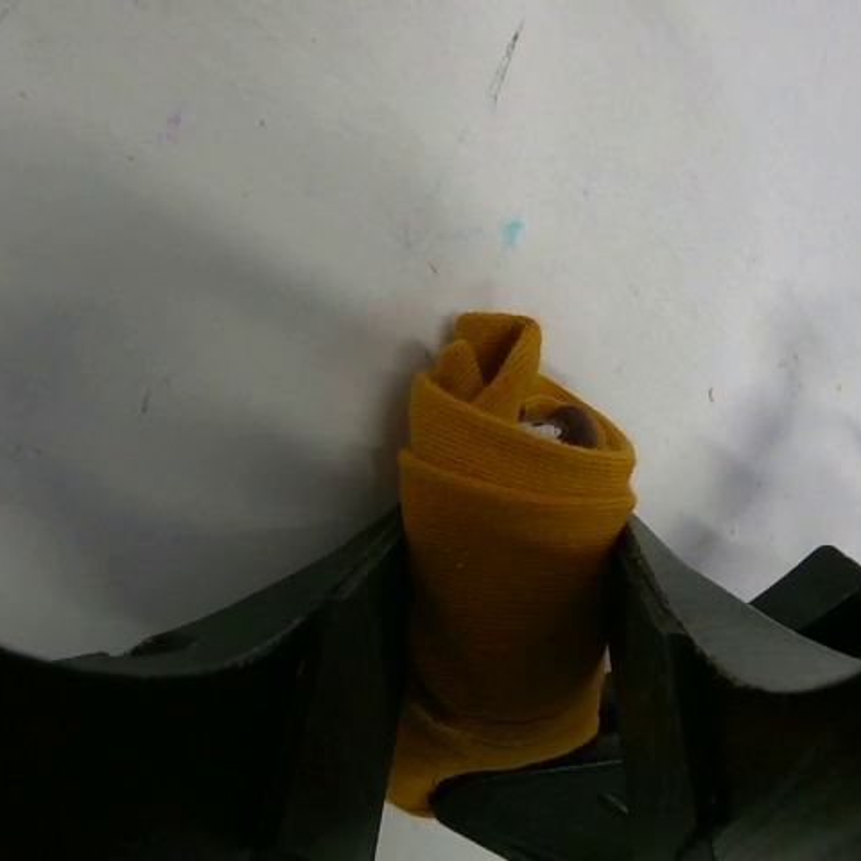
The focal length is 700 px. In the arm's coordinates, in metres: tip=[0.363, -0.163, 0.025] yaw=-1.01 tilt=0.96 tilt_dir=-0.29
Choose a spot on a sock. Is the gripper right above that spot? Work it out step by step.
Sock: pixel (517, 501)
Spot straight below the gripper: (457, 496)
Gap right in the image ≈ -0.018 m, after correcting for the viewing angle (in raw pixels, the point is right of the landing spot)
Gap up in the image ≈ 0.016 m
Image right, in the arm's axes = (cos(yaw), sin(yaw)) = (cos(-1.01), sin(-1.01)) = (0.532, -0.847)
Image up, in the arm's axes = (-sin(yaw), cos(yaw)) = (0.847, 0.532)
Move = gap right * image right + gap up * image up = -0.018 * (0.532, -0.847) + 0.016 * (0.847, 0.532) = (0.004, 0.024) m
Goal = tip + move = (0.363, -0.163) + (0.004, 0.024) = (0.367, -0.139) m
Length of the move = sqrt(0.004^2 + 0.024^2) = 0.024 m
Lined up (within 0.02 m)? 0.024 >= 0.02, so no
